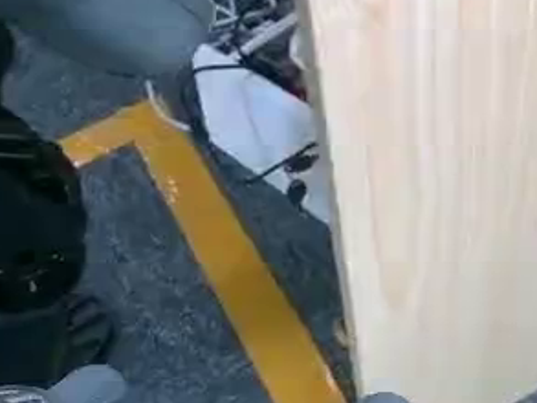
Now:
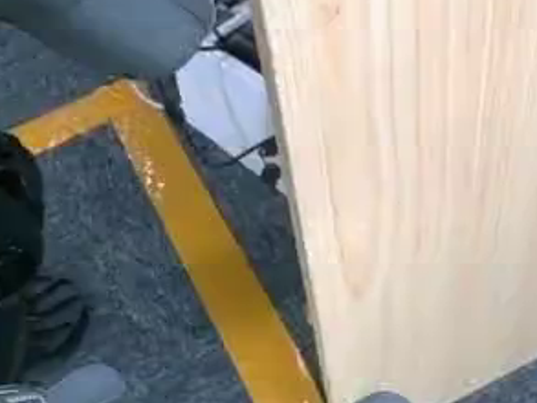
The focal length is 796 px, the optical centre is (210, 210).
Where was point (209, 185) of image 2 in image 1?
[234, 203]
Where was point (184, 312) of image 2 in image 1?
[210, 329]
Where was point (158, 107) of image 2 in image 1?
[180, 126]
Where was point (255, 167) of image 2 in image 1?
[281, 184]
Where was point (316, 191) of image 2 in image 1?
[356, 189]
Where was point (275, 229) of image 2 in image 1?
[301, 247]
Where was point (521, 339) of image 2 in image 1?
out of view
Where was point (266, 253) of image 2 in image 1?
[293, 271]
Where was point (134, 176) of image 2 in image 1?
[158, 195]
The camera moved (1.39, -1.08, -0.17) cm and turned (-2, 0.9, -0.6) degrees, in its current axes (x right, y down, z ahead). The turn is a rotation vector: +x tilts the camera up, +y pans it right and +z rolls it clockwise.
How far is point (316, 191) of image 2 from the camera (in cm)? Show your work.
Match in image 1: (356, 189)
Lens distortion: small
With the camera's turn undone = (356, 189) rotated by (2, -0.9, 0.6) degrees = (344, 163)
Parallax in x = 344 - 316 = 28 px
Pixels from centre = 344 - 210 = 134 px
Depth = (focal length · move right - pixels from centre · move ahead) / parallax = (796 · 1.39 - 134 · (-0.17)) / 28 = (1106.44 - (-22.78)) / 28 = 1129.22 / 28 = 40.3 cm
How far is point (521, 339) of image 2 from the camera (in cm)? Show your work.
Match in image 1: out of view, so can't triangulate
Depth ≈ 65.4 cm
